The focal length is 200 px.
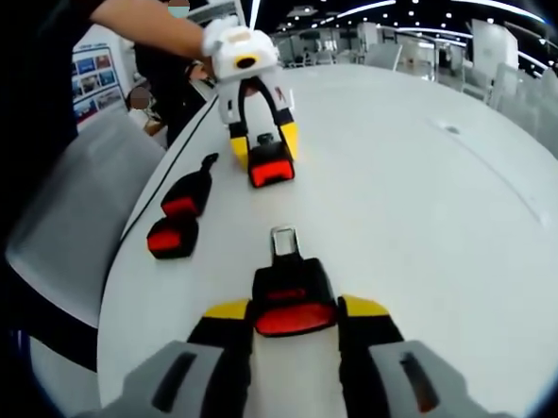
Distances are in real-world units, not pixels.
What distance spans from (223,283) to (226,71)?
0.221 meters

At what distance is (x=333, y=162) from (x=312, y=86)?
0.554m

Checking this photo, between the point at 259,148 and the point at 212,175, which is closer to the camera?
the point at 259,148

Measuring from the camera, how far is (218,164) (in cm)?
30.3

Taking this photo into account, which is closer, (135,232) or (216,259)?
(216,259)

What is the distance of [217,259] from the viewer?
0.566ft

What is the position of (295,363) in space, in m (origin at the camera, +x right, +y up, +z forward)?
(0.009, -0.099, 0.099)

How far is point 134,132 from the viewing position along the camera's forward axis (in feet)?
1.175

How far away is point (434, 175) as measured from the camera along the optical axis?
0.187 meters

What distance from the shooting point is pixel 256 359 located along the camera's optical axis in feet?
0.345

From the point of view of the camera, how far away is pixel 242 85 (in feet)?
0.737

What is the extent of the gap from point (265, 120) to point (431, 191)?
354 millimetres

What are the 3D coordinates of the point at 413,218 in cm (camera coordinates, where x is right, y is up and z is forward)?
(12.4, -0.9, 15.5)

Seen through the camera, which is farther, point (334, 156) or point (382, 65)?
point (382, 65)

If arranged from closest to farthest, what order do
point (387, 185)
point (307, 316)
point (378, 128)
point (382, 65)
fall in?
point (307, 316), point (387, 185), point (378, 128), point (382, 65)

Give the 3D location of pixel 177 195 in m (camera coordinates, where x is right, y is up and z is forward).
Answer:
(-0.116, 0.015, 0.205)

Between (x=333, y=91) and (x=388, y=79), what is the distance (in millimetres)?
375

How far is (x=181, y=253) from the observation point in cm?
17.0

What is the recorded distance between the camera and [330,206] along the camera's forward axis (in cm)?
18.9

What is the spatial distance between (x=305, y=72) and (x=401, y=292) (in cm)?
126.8

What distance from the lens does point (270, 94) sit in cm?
22.5

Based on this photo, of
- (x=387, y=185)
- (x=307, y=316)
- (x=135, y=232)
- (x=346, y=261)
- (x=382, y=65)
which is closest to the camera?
(x=307, y=316)

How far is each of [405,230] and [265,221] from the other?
0.431 feet
